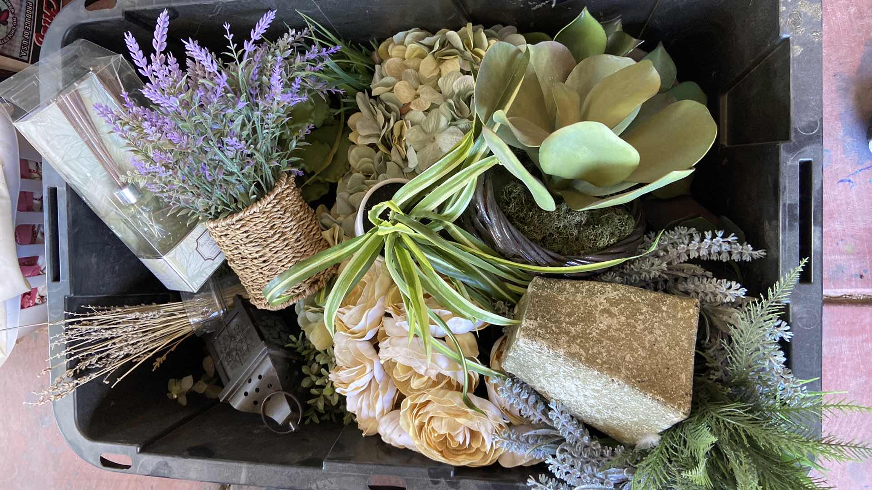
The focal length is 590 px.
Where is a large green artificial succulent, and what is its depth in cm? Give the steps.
Location: (597, 113)
Edge pixels: (480, 71), (706, 152)
Size in pixels = sqrt((706 - 480)^2 + (152 - 71)^2) = 240 px
Actual size: about 19.4 cm
Depth = focal length * actual size / size in pixels = 590 * 19.4 / 240 = 47.7 cm
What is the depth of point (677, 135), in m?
0.482
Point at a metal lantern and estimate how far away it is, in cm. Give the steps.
Location: (256, 365)
Edge pixels: (234, 300), (284, 433)
Size in pixels = sqrt((284 - 234)^2 + (433 - 300)^2) = 142 px
Actual size: about 16.9 cm
Depth = focal length * actual size / size in pixels = 590 * 16.9 / 142 = 70.2 cm
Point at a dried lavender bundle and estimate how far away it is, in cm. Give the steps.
Location: (113, 343)
Edge pixels: (43, 372), (202, 299)
Size in pixels = sqrt((202 - 43)^2 + (372 - 299)^2) = 175 px
Actual size: about 19.3 cm
Depth = focal length * actual size / size in pixels = 590 * 19.3 / 175 = 65.1 cm
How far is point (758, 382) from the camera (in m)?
0.473
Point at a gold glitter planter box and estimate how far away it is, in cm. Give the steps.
Location: (607, 352)
Edge pixels: (518, 317), (692, 385)
Size in pixels = sqrt((692 - 518)^2 + (385 - 317)^2) = 187 px
Actual size: about 15.5 cm
Depth = focal length * actual size / size in pixels = 590 * 15.5 / 187 = 48.9 cm
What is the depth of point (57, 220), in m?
0.652
